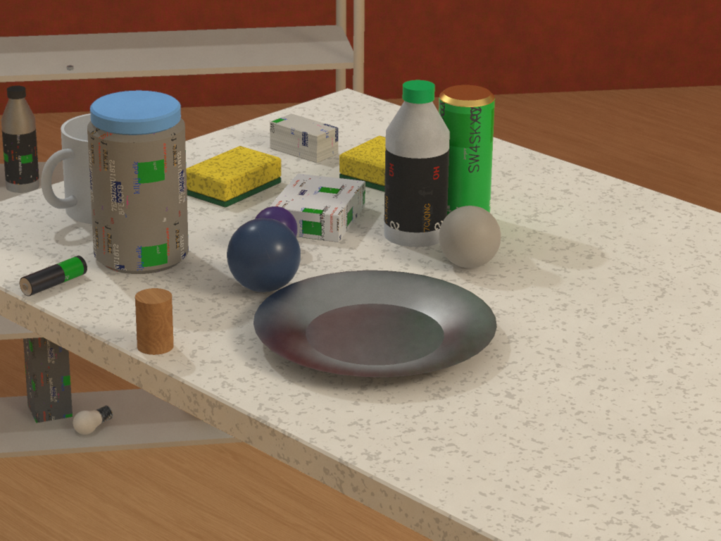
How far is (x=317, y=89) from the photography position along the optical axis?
16.206 feet

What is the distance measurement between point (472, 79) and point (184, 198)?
3.271 metres

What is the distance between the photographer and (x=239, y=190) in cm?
193.5

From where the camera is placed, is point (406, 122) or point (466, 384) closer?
point (466, 384)

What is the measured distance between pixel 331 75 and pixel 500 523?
11.822 ft

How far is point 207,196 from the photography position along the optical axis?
1937mm

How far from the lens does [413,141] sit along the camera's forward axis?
1800mm

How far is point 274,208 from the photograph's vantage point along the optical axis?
181.5cm

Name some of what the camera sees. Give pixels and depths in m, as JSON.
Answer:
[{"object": "box", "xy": [303, 138], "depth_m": 2.039}, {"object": "sponge", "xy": [233, 176], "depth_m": 1.929}]

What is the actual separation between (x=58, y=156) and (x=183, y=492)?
1.432m

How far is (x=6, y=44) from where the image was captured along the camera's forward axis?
10.379ft

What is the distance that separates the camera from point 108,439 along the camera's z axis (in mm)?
3339

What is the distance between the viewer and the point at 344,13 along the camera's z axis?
128.56 inches

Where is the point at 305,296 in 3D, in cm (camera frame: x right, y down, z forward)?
(-4.8, 2.3, 171.2)

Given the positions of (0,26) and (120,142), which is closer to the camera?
(120,142)

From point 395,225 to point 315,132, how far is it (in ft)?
0.768

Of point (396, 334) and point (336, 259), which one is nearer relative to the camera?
point (396, 334)

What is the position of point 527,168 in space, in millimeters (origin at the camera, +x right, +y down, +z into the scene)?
(176, -108, 2033)
